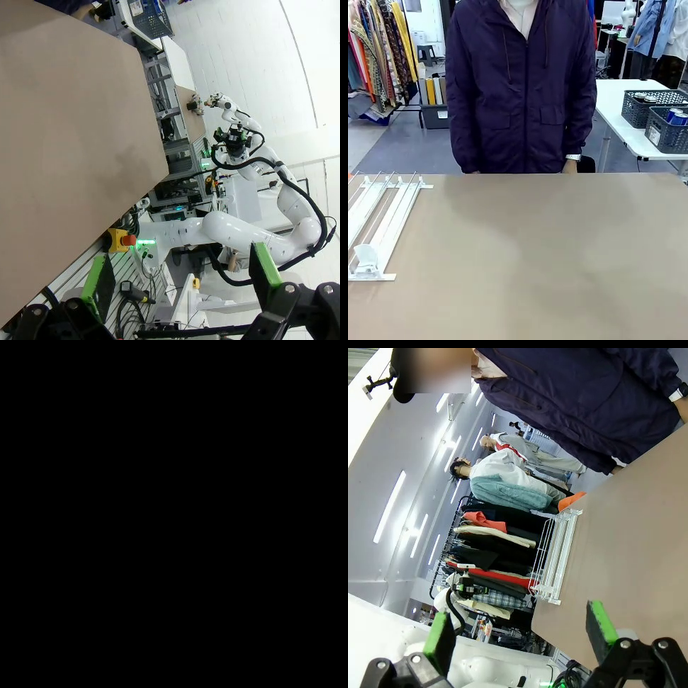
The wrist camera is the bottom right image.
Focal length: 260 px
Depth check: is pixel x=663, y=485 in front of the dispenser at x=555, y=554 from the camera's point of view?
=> Yes
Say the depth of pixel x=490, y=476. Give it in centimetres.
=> From the lens, pixel x=490, y=476 is about 219.3 cm away.
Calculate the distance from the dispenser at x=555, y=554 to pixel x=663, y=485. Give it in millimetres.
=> The real-world distance between the dispenser at x=555, y=554 and pixel x=663, y=485 is approximately 651 mm.
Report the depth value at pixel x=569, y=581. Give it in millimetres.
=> The distance between the lens and pixel x=569, y=581 is 888 mm.
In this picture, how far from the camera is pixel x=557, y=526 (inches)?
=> Pixel x=557, y=526 is at a depth of 49.6 in.
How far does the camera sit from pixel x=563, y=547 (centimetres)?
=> The distance between the lens and pixel x=563, y=547 is 103.3 cm.
